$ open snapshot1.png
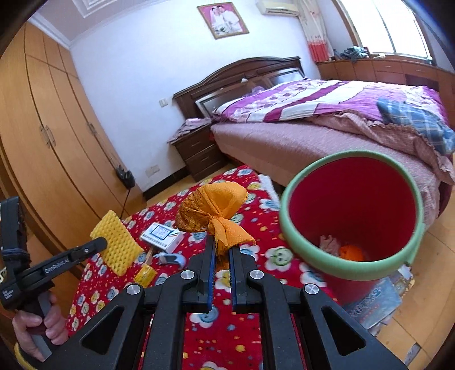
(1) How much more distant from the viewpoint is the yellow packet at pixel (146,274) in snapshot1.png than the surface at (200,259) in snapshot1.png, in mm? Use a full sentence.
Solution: Measured from the camera, the yellow packet at pixel (146,274) in snapshot1.png sits behind the surface at (200,259) in snapshot1.png by 171 millimeters.
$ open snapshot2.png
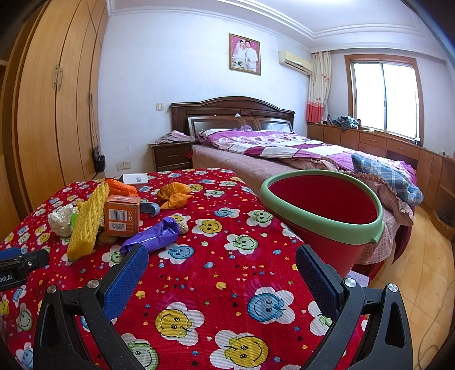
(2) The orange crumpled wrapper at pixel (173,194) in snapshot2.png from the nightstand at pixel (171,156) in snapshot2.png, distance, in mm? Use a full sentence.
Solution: The nightstand at pixel (171,156) in snapshot2.png lies at a distance from the orange crumpled wrapper at pixel (173,194) in snapshot2.png of about 1590 millimeters.
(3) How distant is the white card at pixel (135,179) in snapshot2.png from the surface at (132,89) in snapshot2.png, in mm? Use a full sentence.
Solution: The 3D distance between the surface at (132,89) in snapshot2.png and the white card at pixel (135,179) in snapshot2.png comes to 1983 millimeters.
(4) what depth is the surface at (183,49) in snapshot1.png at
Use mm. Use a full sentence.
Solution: As far as I can tell, the surface at (183,49) in snapshot1.png is 1550 millimeters from the camera.
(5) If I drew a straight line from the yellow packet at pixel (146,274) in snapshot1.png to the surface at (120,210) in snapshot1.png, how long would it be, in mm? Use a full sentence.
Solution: The distance from the yellow packet at pixel (146,274) in snapshot1.png to the surface at (120,210) in snapshot1.png is 1149 millimeters.
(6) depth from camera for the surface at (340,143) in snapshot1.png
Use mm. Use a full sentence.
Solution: The surface at (340,143) in snapshot1.png appears at a camera distance of 547 millimeters.
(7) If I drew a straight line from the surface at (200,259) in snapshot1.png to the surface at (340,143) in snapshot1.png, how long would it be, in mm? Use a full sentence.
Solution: The estimated distance from the surface at (340,143) in snapshot1.png to the surface at (200,259) in snapshot1.png is 687 millimeters.
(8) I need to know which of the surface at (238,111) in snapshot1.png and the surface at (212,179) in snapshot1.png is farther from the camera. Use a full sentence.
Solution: Of the surface at (238,111) in snapshot1.png and the surface at (212,179) in snapshot1.png, the one farther from the camera is the surface at (238,111) in snapshot1.png.
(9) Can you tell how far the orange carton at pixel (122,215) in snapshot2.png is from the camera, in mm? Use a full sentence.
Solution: From where the picture was taken, the orange carton at pixel (122,215) in snapshot2.png is about 179 millimeters away.
